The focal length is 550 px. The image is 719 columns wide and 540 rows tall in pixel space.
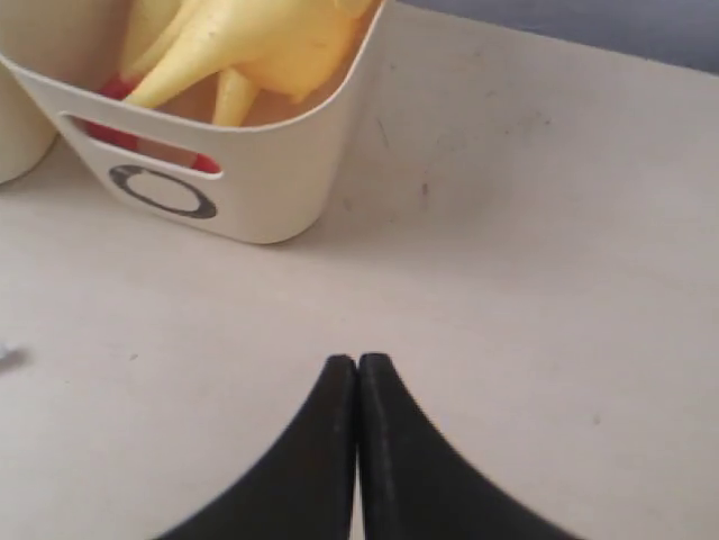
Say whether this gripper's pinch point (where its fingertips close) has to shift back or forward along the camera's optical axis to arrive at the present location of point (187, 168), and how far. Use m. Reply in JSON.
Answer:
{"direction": "forward", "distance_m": 0.169}

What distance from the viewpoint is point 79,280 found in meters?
0.355

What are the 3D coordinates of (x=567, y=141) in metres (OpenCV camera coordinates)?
(0.163, -0.082, 0.433)

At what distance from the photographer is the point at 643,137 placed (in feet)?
1.445

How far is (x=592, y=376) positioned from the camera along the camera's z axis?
1.148 ft

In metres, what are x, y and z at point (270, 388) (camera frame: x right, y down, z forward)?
(-0.053, 0.086, 0.333)

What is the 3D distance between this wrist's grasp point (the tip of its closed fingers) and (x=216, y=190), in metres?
0.202

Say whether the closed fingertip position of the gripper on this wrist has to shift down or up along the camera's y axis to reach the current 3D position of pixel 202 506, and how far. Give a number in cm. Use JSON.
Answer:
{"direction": "down", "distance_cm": 11.0}

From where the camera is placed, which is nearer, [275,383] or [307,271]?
[275,383]

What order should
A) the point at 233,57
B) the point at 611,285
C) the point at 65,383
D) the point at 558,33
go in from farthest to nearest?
1. the point at 558,33
2. the point at 611,285
3. the point at 65,383
4. the point at 233,57

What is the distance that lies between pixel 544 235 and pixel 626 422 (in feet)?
0.428

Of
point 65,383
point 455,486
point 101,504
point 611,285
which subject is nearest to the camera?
point 455,486

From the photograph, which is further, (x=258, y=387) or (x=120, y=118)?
(x=258, y=387)

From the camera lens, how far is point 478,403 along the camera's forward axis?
0.338 m

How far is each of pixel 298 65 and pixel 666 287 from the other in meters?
0.287

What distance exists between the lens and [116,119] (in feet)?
0.819

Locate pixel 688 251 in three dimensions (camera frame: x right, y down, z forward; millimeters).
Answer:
(234, 4, 396)

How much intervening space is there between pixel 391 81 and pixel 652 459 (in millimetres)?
319

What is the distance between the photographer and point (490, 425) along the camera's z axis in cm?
33.2

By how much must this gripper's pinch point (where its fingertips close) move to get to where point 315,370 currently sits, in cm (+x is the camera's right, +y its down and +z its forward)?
(-2.6, 4.5, 22.0)

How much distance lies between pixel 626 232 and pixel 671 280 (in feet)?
0.143

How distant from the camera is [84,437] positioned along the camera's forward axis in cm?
31.5

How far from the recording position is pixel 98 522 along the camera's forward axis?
297 mm

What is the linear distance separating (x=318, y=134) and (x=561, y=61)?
295mm

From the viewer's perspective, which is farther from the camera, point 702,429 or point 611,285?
point 611,285

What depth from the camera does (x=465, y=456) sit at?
324mm

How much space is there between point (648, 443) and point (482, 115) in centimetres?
25.6
